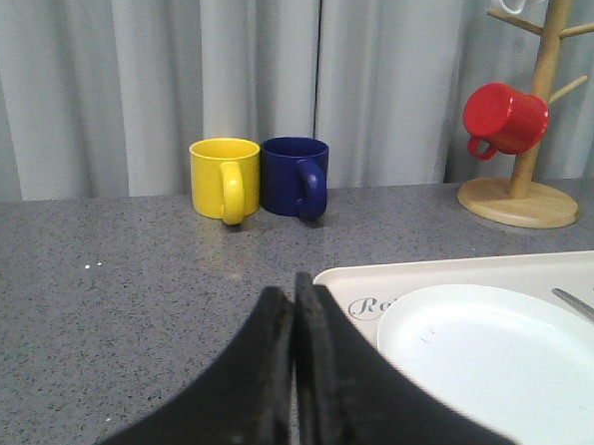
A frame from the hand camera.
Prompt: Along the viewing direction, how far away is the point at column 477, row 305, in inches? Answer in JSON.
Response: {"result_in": 17.3}

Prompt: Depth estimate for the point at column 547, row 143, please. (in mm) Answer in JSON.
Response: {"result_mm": 753}

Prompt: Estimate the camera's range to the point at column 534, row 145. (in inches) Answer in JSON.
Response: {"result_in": 22.8}

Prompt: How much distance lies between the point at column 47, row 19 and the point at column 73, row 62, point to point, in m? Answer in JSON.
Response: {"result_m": 0.060}

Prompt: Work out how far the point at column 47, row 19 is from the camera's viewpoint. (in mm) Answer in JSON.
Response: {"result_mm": 587}

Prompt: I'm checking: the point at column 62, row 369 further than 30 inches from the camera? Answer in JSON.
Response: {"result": false}

